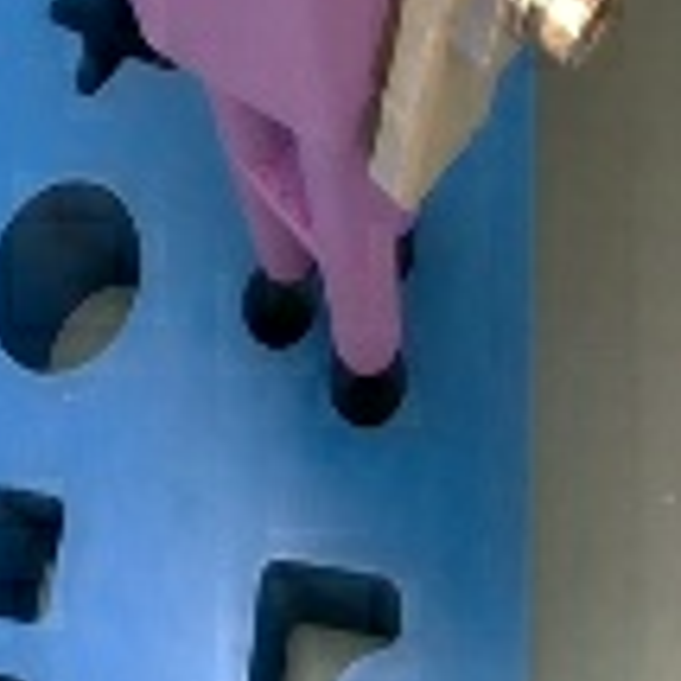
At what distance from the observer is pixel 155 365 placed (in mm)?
250

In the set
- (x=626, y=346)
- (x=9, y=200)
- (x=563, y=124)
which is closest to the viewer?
(x=9, y=200)

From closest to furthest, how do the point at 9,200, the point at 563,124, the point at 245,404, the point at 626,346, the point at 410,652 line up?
the point at 410,652 → the point at 245,404 → the point at 9,200 → the point at 626,346 → the point at 563,124

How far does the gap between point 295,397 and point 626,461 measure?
97 mm

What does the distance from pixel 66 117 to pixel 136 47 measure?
0.050m

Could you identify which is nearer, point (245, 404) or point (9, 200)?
point (245, 404)

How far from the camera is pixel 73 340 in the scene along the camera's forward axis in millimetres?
305

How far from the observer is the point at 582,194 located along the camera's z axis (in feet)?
1.022

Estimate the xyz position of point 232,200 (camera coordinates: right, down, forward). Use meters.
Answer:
(-0.029, -0.028, 0.262)

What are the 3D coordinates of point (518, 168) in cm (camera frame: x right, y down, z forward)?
(4.4, -3.3, 25.8)

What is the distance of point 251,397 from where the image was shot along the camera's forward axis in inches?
9.66

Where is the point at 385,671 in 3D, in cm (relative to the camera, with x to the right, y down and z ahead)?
(0.9, 5.2, 22.4)

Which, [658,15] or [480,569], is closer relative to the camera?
[480,569]

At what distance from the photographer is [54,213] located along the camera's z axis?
0.276m

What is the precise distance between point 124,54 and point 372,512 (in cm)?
14.8

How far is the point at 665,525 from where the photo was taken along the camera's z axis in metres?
0.280

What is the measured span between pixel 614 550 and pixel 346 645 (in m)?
0.072

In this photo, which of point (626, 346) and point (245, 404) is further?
point (626, 346)

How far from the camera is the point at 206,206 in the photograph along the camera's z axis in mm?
262

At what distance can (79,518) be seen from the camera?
0.784ft

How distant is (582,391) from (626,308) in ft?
0.077

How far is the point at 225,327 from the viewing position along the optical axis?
0.824ft
